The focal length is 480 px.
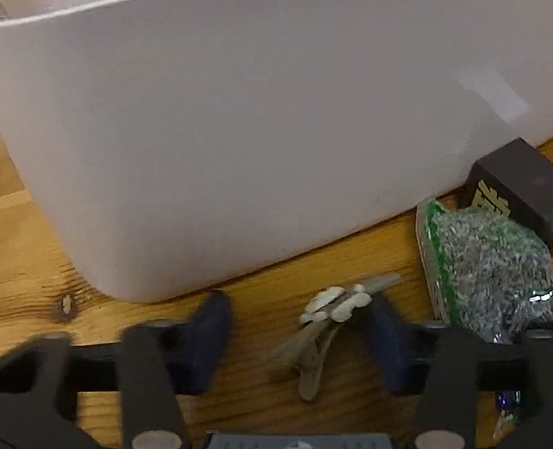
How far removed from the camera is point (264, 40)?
0.099m

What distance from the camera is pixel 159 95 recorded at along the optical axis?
0.327ft

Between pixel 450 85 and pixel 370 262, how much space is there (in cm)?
7.5

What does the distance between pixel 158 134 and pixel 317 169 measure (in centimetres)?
5.2

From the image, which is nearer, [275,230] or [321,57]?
[321,57]

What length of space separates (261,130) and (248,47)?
2.6 cm

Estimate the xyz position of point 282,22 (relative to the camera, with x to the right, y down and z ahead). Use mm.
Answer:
(1, -43, 97)

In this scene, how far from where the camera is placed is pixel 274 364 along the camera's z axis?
0.512 feet

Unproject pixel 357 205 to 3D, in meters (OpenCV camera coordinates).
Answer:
(0.028, -0.007, 0.167)

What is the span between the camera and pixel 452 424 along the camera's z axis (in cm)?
6.6

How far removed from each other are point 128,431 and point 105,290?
0.099 m

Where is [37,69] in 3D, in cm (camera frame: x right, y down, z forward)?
(-4.9, -3.0, 8.6)

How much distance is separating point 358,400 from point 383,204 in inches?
2.83

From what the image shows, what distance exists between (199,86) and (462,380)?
0.264ft

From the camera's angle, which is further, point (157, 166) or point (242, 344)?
point (242, 344)

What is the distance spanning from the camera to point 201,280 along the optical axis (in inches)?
6.47

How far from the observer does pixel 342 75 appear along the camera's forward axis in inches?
4.58

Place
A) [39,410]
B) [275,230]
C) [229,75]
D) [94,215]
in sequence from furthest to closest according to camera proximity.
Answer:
1. [275,230]
2. [94,215]
3. [229,75]
4. [39,410]

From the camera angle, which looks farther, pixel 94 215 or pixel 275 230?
pixel 275 230

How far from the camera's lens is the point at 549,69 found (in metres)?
0.163

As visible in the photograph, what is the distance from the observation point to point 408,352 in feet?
0.335

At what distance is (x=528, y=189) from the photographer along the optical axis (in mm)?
166

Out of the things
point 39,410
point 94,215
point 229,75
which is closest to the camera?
point 39,410
